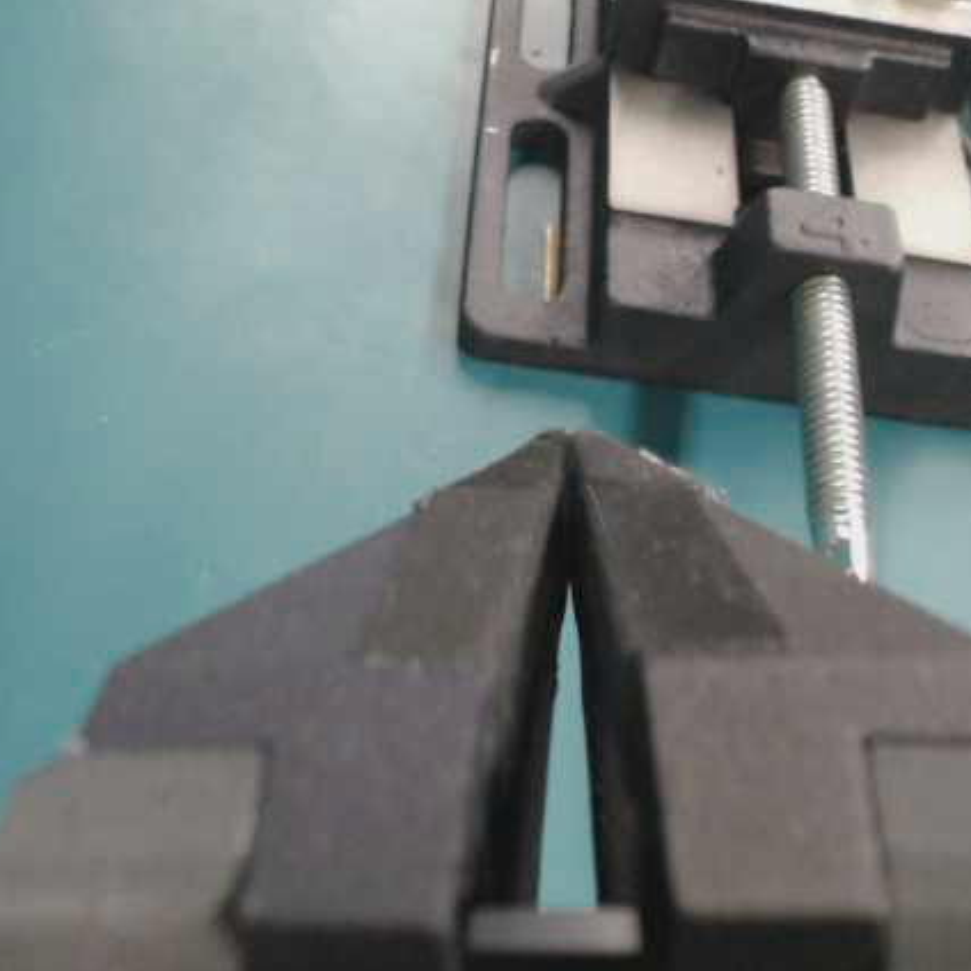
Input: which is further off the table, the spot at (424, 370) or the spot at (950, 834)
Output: the spot at (950, 834)
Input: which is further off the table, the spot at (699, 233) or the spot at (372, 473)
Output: the spot at (699, 233)
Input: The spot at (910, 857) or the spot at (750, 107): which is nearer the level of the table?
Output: the spot at (750, 107)
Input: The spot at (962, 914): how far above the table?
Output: 22 cm
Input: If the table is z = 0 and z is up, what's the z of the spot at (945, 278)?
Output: 3 cm
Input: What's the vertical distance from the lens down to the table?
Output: 27 cm
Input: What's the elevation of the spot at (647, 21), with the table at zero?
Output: 5 cm
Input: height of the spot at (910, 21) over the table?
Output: 6 cm
